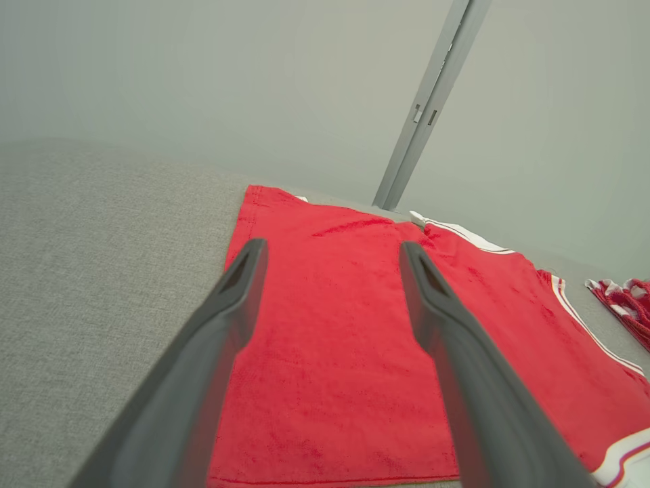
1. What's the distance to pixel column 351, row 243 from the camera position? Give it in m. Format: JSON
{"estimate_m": 0.367}
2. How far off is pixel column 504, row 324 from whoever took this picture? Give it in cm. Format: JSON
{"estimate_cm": 32.2}
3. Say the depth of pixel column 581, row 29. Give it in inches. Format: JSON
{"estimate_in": 25.0}
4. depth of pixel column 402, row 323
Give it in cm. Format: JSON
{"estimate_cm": 28.5}
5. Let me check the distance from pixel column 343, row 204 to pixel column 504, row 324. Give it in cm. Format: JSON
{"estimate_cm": 25.1}
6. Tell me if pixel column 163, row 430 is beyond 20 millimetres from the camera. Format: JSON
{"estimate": true}
